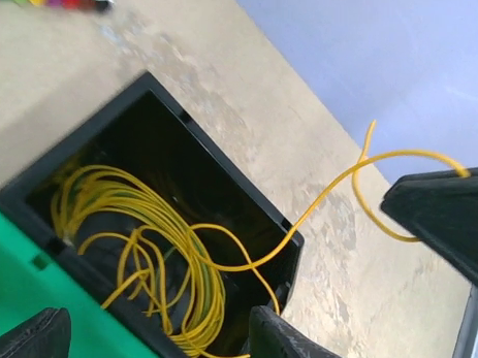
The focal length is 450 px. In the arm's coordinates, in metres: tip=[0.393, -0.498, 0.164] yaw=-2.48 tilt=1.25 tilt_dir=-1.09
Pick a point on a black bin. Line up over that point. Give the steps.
Black bin: at (142, 137)
Spot straight below the gripper: (91, 346)
Error right in the image ≈ 0.029 m
Error up in the image ≈ 0.135 m
Image right, in the arm's axes = (cos(yaw), sin(yaw)) = (cos(-2.48), sin(-2.48)) = (-0.789, -0.614)
Image up, in the arm's axes = (-sin(yaw), cos(yaw)) = (0.614, -0.789)
Move = error right × image right + error up × image up = 0.029 × (-0.789, -0.614) + 0.135 × (0.614, -0.789) = (0.060, -0.124) m
Goal = tip + move = (0.393, -0.498) + (0.060, -0.124) = (0.453, -0.622) m
Length of the move = √(0.060² + (-0.124)²) = 0.138 m
Lined up already (within 0.02 m)? 0.138 ≥ 0.02, so no
